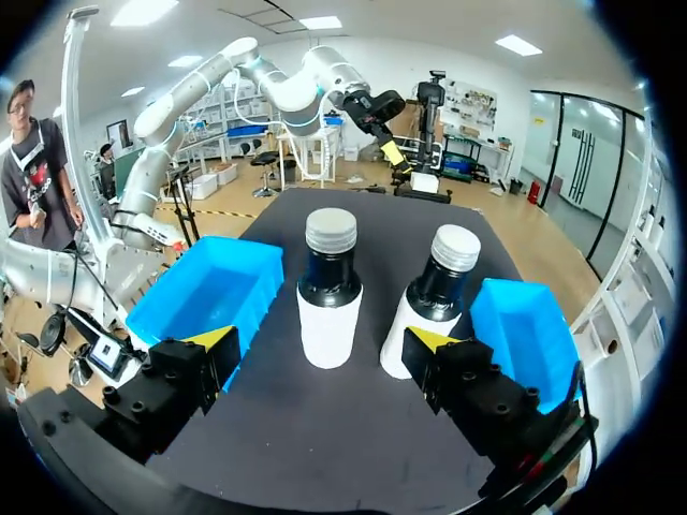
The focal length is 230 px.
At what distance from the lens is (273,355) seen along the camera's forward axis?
28.1 centimetres

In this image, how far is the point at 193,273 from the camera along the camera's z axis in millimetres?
354

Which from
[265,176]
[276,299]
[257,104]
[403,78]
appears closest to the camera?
[276,299]

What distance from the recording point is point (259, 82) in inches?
20.82

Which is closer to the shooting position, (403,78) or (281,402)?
(281,402)

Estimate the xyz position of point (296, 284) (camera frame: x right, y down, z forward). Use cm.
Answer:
(-6.0, 5.9, 39.4)

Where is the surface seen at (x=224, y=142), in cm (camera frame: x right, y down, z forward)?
(-194.0, -199.6, 347.9)

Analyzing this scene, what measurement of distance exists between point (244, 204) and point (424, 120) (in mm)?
2216

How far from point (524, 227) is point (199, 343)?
131.60 inches

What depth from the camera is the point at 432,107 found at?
1.88m

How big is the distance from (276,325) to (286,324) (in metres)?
0.01

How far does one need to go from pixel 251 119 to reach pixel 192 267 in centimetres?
437.8

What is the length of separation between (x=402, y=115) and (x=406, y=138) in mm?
515

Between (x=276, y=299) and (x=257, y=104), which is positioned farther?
(x=257, y=104)

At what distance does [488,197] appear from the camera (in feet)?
9.34

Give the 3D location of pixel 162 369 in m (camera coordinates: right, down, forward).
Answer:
(-0.059, 0.041, 0.054)

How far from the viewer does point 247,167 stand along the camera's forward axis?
11.707ft

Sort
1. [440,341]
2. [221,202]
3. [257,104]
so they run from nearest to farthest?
1. [440,341]
2. [221,202]
3. [257,104]

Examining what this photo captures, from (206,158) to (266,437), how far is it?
5.19m

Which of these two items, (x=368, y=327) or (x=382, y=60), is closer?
(x=368, y=327)

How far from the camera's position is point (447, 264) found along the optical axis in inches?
6.20

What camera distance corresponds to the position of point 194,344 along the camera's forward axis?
71 mm

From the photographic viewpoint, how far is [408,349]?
100 mm
